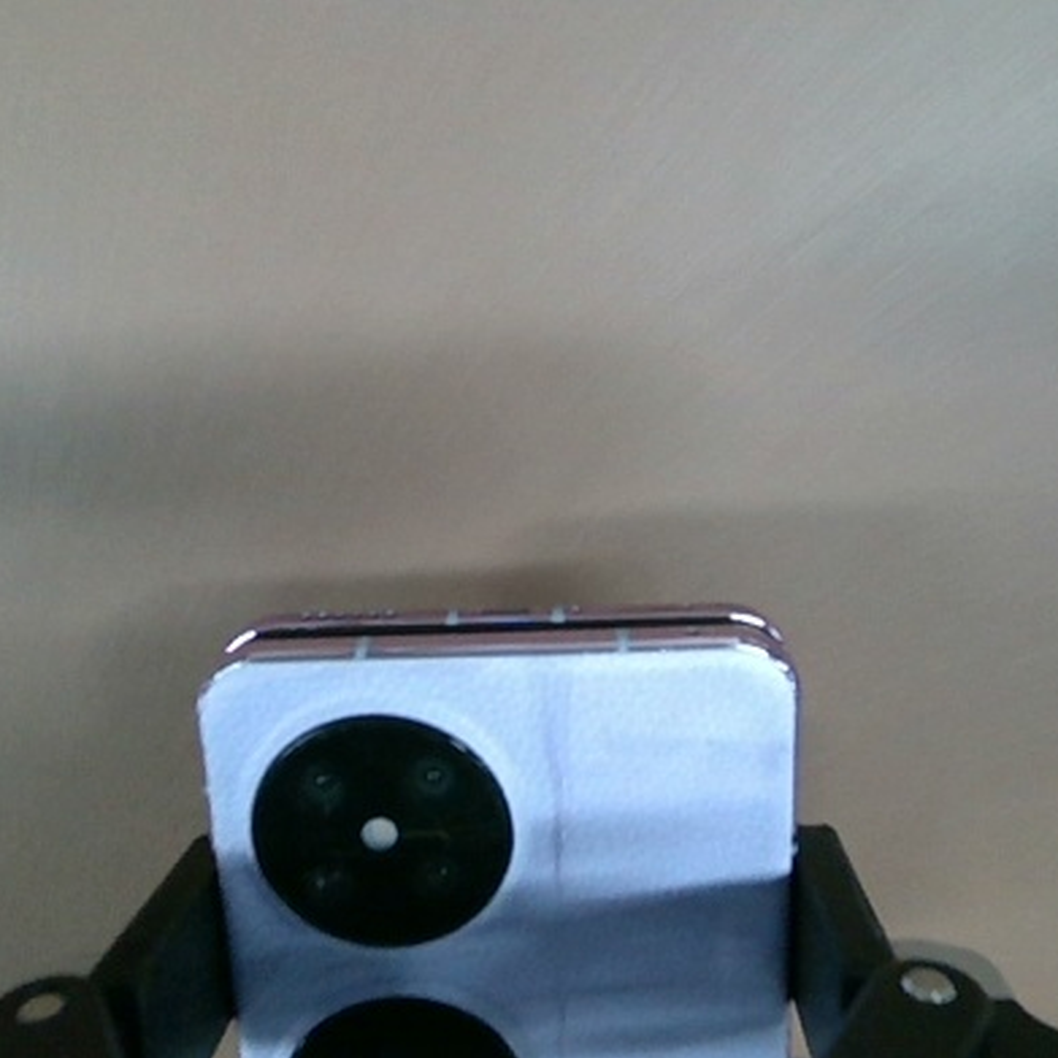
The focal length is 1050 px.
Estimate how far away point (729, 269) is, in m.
0.20
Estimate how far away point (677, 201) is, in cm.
19.5
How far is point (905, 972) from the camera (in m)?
0.11
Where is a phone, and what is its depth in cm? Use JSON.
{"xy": [504, 832], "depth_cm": 13.1}
